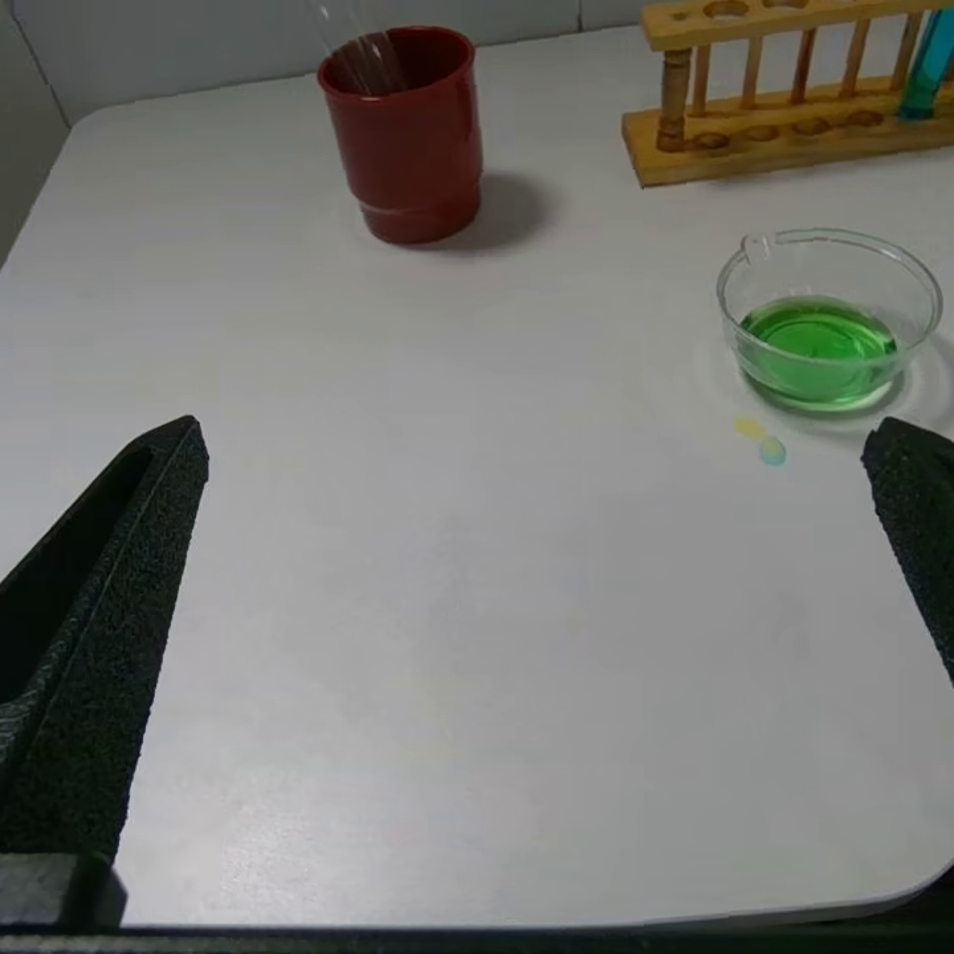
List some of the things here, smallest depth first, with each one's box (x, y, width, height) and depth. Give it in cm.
glass dish: [717, 229, 225, 183]; 39.1 cm
red cup: [317, 26, 165, 218]; 43.6 cm

